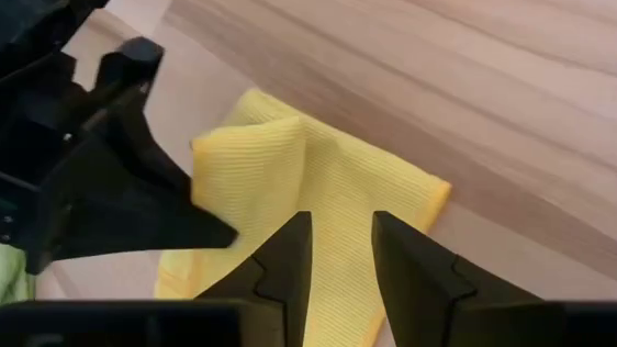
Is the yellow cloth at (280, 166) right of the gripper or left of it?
That's left.
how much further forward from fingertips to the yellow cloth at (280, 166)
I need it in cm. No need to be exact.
Roughly 9 cm.
